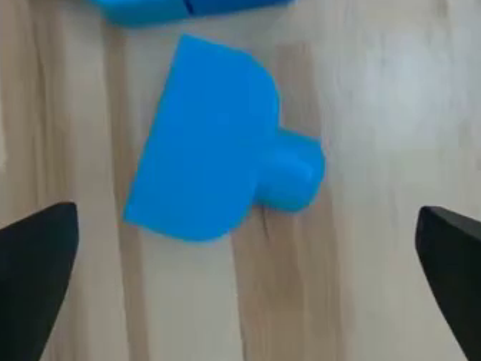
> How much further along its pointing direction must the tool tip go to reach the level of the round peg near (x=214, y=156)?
4.2 cm
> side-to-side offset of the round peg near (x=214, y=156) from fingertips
0.8 cm left
